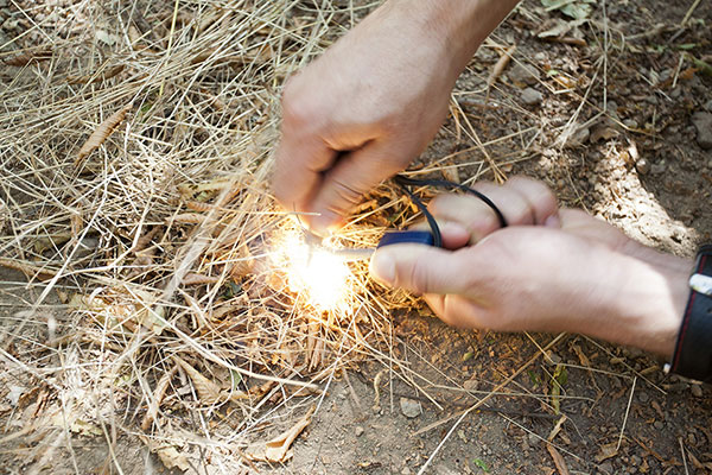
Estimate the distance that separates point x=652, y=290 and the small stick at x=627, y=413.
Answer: 127 millimeters
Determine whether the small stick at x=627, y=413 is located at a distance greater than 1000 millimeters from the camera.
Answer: No
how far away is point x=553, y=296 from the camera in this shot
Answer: 490 millimeters
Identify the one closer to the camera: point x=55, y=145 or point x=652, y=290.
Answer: Point x=652, y=290
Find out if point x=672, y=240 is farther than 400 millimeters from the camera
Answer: Yes
